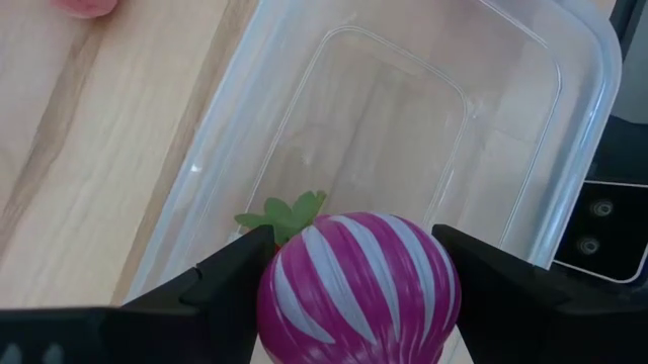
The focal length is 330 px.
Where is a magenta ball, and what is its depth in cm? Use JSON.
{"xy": [358, 304], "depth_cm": 6.8}
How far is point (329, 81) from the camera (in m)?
0.15
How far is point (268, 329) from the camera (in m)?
0.07
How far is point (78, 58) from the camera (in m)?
0.13
